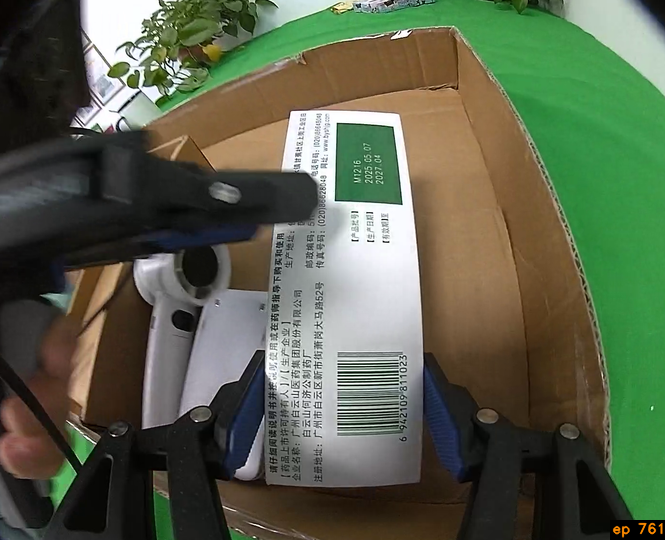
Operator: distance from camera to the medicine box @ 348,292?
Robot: 11.5 centimetres
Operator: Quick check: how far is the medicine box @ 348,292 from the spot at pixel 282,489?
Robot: 12.4 centimetres
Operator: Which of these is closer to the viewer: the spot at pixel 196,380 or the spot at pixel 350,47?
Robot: the spot at pixel 196,380
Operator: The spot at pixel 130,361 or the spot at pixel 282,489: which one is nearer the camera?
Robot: the spot at pixel 282,489
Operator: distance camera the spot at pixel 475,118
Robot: 21.0 centimetres
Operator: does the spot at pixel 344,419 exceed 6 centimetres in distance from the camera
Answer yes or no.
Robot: yes
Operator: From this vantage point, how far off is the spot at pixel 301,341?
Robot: 10.8 centimetres
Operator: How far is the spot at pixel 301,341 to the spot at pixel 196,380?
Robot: 8.7 centimetres
